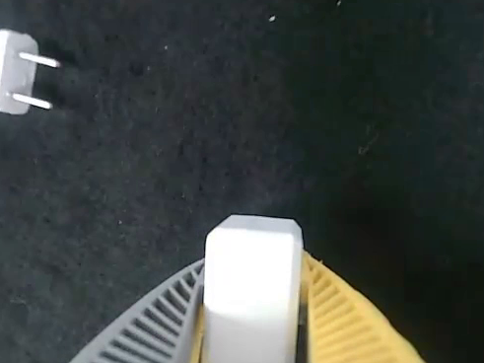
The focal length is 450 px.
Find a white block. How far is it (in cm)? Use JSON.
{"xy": [251, 335], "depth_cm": 10.4}
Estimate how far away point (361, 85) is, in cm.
12.7
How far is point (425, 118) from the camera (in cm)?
12.4
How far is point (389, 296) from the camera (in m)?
0.128
